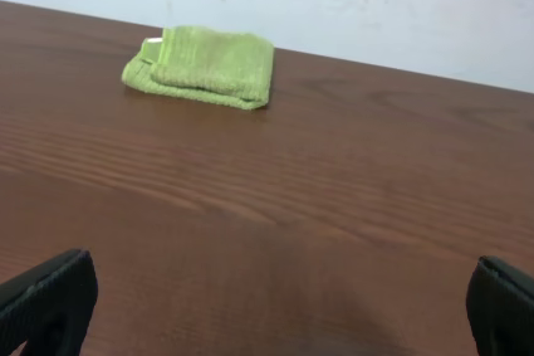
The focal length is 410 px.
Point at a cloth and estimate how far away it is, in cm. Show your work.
Location: (202, 64)
Endpoints: (138, 53), (271, 75)
Span in the image = √((271 - 138)² + (75 - 53)²) = 135 px
True span ≈ 16.2 cm
Depth = focal length × true span / span in the image = 410 × 16.2 / 135 = 49.2 cm
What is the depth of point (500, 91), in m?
0.59
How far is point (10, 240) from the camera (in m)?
0.29
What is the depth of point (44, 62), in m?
0.51
